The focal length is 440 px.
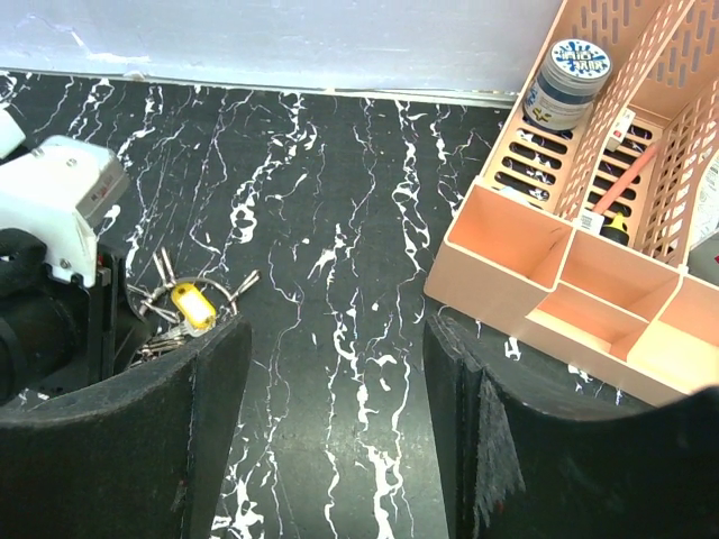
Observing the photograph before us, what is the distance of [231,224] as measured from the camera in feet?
1.363

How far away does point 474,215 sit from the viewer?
1.182 ft

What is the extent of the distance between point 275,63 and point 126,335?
13.64 inches

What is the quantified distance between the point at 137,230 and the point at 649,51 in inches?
18.67

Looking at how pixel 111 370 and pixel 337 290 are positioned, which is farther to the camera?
pixel 337 290

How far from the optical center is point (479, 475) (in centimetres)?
8.8

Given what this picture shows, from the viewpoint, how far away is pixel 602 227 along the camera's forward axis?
41.2 centimetres

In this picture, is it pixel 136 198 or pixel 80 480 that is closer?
pixel 80 480

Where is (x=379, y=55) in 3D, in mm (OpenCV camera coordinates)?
(21, -245, 494)

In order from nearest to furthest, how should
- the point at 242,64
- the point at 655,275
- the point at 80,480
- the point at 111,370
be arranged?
1. the point at 80,480
2. the point at 111,370
3. the point at 655,275
4. the point at 242,64

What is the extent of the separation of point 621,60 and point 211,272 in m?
0.461

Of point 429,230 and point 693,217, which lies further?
point 429,230

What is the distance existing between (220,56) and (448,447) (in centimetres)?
51.5

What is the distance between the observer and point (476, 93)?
1.690 feet

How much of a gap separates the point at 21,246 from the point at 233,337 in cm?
16.5

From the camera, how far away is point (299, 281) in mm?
392

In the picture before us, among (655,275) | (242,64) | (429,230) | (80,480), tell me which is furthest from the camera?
(242,64)

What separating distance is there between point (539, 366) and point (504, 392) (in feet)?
1.050

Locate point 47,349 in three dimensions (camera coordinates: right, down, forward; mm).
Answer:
(-164, 40, 229)

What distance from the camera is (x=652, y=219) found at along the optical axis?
0.414 m

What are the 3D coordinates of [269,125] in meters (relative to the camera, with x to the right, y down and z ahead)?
(-0.098, -0.160, 0.474)

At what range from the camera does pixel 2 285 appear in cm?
21.7

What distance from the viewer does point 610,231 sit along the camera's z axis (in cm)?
40.7
